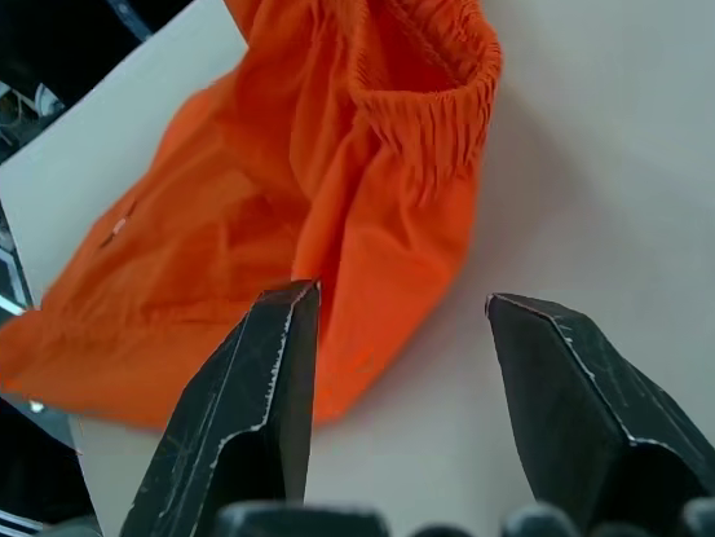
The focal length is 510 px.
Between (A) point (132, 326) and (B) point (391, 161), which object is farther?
(A) point (132, 326)

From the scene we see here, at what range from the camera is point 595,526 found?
62 millimetres

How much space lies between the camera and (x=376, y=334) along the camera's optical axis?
16.7 centimetres

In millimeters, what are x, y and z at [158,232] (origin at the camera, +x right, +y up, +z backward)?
(-114, 21, -294)

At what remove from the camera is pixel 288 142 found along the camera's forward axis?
0.821ft

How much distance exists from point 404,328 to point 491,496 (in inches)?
2.22

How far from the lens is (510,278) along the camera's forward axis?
17.4 cm

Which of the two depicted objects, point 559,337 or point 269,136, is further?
point 269,136

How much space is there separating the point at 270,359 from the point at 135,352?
0.659ft

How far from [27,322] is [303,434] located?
0.946 feet

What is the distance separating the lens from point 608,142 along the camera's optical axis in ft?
0.63

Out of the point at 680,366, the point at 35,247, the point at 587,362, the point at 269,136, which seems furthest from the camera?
the point at 35,247

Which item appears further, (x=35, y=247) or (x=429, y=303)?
(x=35, y=247)

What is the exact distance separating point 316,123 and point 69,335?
6.74 inches

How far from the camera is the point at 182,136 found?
0.36m

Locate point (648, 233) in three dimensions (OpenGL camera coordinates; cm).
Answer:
(9.5, 1.1, -16.4)

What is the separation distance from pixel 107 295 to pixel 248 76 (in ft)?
0.44

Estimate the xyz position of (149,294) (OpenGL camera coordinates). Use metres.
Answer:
(-0.103, -0.013, -0.253)

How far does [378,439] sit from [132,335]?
0.475 ft

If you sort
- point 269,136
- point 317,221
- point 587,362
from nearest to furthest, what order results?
point 587,362 → point 317,221 → point 269,136

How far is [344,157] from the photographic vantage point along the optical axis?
188mm

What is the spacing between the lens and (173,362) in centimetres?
22.8

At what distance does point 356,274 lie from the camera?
0.17 metres
